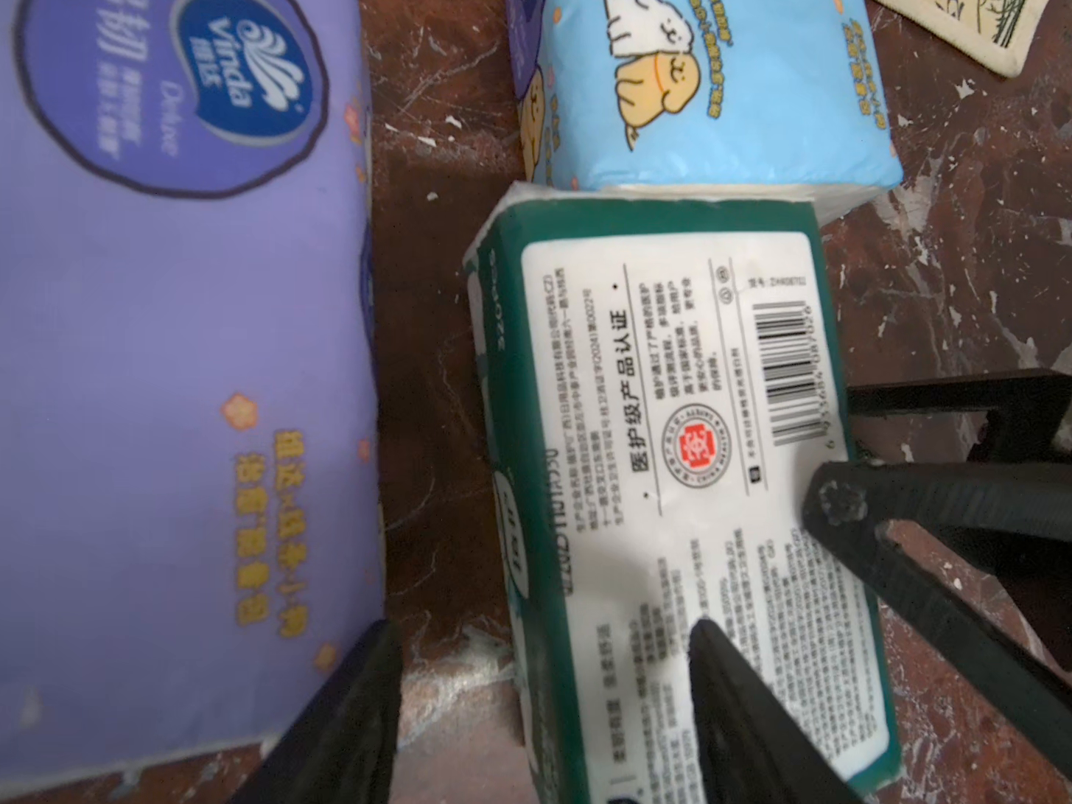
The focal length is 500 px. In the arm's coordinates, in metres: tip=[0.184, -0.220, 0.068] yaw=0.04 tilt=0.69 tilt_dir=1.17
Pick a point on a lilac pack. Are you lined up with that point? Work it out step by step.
Lilac pack: pixel (113, 522)
Where the gripper would land if lowered straight down: (550, 647)
Error right in the image: about -0.070 m
Error up in the image: about 0.026 m
Image right, in the arm's axes = (cos(yaw), sin(yaw)) = (cos(0.04), sin(0.04)) = (0.999, 0.040)
Image up, in the arm's axes = (-sin(yaw), cos(yaw)) = (-0.040, 0.999)
Move = error right * image right + error up * image up = -0.070 * (0.999, 0.040) + 0.026 * (-0.040, 0.999) = (-0.071, 0.023) m
Target = tip + move = (0.184, -0.220) + (-0.071, 0.023) = (0.113, -0.197) m
Distance to move = sqrt((-0.071)^2 + 0.023^2) = 0.075 m
Lined up (within 0.02 m)? 0.075 >= 0.02, so no
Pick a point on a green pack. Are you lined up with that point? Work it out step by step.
Green pack: pixel (659, 343)
Where the gripper would land if lowered straight down: (550, 647)
Error right in the image: about 0.024 m
Error up in the image: about 0.057 m
Image right, in the arm's axes = (cos(yaw), sin(yaw)) = (cos(0.04), sin(0.04)) = (0.999, 0.040)
Image up, in the arm's axes = (-sin(yaw), cos(yaw)) = (-0.040, 0.999)
Move = error right * image right + error up * image up = 0.024 * (0.999, 0.040) + 0.057 * (-0.040, 0.999) = (0.022, 0.058) m
Target = tip + move = (0.184, -0.220) + (0.022, 0.058) = (0.206, -0.162) m
Distance to move = sqrt(0.022^2 + 0.058^2) = 0.062 m
Lined up (within 0.02 m)? 0.062 >= 0.02, so no
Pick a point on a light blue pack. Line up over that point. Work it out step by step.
Light blue pack: pixel (693, 51)
Where the gripper would land if lowered straight down: (550, 647)
Error right in the image: about 0.036 m
Error up in the image: about 0.125 m
Image right, in the arm's axes = (cos(yaw), sin(yaw)) = (cos(0.04), sin(0.04)) = (0.999, 0.040)
Image up, in the arm's axes = (-sin(yaw), cos(yaw)) = (-0.040, 0.999)
Move = error right * image right + error up * image up = 0.036 * (0.999, 0.040) + 0.125 * (-0.040, 0.999) = (0.031, 0.126) m
Target = tip + move = (0.184, -0.220) + (0.031, 0.126) = (0.215, -0.094) m
Distance to move = sqrt(0.031^2 + 0.126^2) = 0.130 m
Lined up before the move (within 0.02 m)? 0.130 >= 0.02, so no
